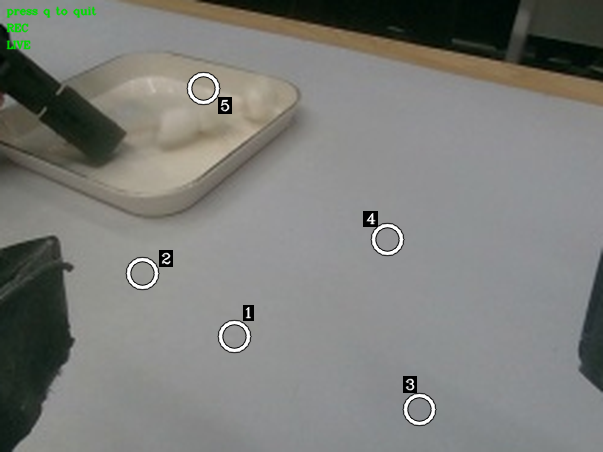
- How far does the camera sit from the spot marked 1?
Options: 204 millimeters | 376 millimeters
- 204 millimeters
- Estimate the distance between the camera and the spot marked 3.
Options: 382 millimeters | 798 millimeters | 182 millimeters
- 182 millimeters
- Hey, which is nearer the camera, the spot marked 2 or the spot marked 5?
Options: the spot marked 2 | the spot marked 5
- the spot marked 2
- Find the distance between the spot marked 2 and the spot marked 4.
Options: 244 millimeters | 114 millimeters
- 114 millimeters
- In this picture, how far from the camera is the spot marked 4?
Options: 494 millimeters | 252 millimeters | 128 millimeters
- 252 millimeters
